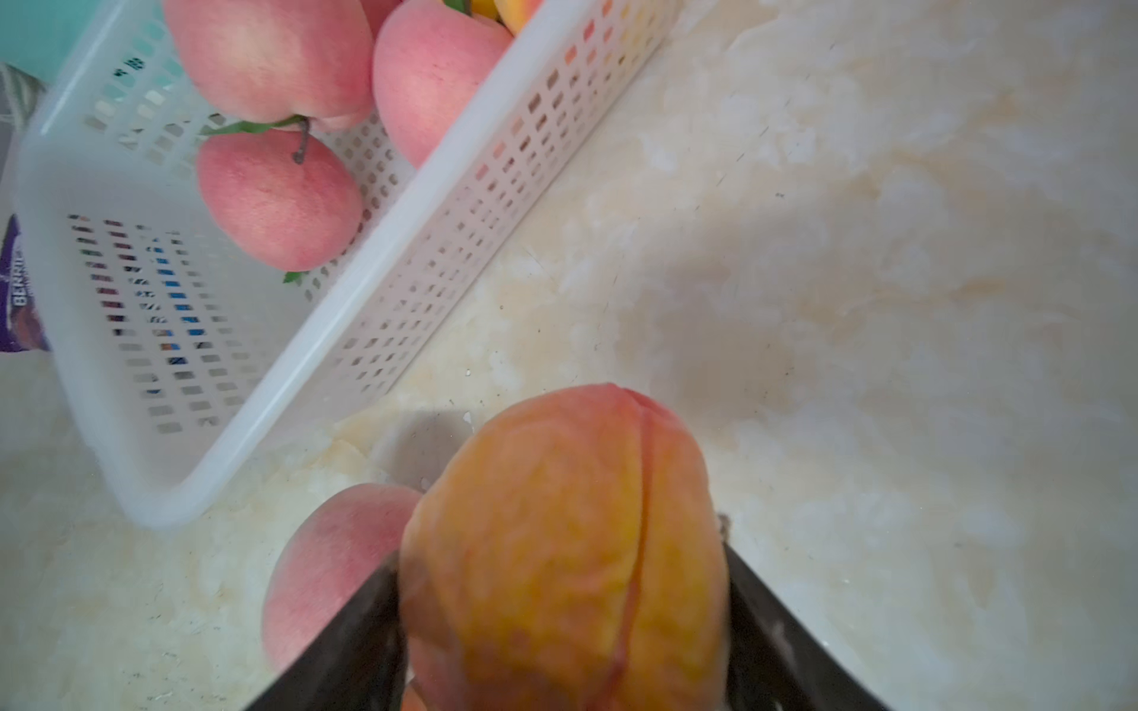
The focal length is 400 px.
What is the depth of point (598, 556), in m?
0.07
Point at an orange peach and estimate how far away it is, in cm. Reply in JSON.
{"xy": [555, 555], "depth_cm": 6.9}
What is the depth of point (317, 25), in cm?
16.1
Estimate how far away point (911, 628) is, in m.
0.15
